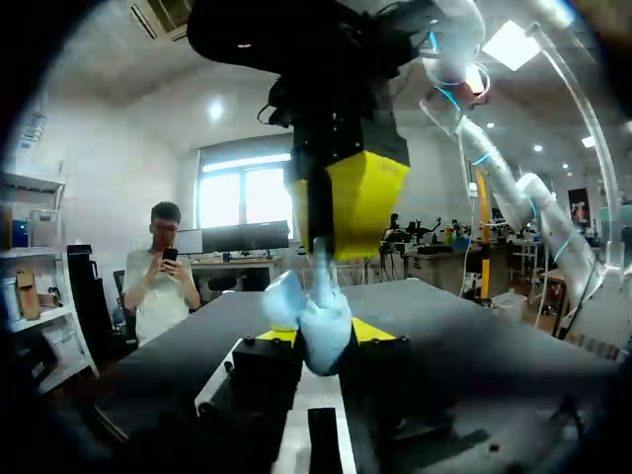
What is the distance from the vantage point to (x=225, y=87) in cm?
164.1

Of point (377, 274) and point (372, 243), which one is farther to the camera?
point (377, 274)

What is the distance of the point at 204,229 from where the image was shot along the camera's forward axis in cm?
236.3

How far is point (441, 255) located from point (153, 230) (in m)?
1.877

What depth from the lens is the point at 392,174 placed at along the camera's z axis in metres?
0.065

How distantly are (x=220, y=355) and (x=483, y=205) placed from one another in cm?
110.0

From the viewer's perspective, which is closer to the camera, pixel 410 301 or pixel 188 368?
pixel 188 368

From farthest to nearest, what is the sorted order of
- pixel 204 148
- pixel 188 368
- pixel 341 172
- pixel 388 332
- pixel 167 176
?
pixel 204 148, pixel 167 176, pixel 388 332, pixel 188 368, pixel 341 172

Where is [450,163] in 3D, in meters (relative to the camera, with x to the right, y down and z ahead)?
(2.043, -1.270, 2.763)

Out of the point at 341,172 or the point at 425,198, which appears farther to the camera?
the point at 425,198

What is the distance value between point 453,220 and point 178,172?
3.988m

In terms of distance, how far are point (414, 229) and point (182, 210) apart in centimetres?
314.0

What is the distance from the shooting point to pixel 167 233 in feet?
2.793

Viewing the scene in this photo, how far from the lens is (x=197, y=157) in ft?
8.726

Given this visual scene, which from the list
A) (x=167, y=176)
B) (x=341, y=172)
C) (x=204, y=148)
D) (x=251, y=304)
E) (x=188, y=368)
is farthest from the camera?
(x=204, y=148)

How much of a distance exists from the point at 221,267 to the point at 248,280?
0.329 m

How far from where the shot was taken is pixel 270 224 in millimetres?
2426

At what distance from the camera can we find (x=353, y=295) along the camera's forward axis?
57.5 cm

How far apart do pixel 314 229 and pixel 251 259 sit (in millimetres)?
2204

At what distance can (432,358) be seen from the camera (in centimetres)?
21.8

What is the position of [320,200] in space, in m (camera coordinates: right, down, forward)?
(-0.002, -0.019, 0.094)

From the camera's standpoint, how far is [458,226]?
216.8 centimetres

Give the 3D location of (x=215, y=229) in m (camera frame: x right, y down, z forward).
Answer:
(-1.384, -0.150, 2.374)
